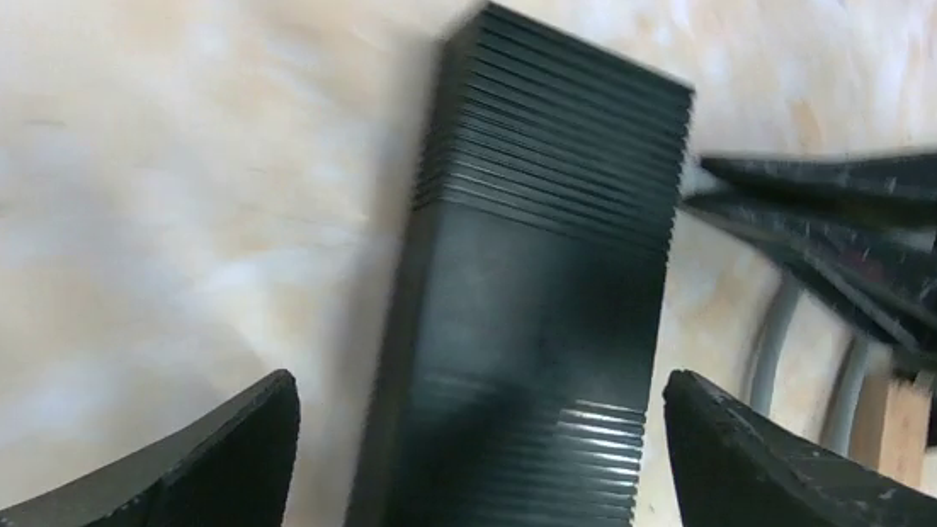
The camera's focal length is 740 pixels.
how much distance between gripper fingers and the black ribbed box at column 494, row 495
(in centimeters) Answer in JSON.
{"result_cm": 3.4}
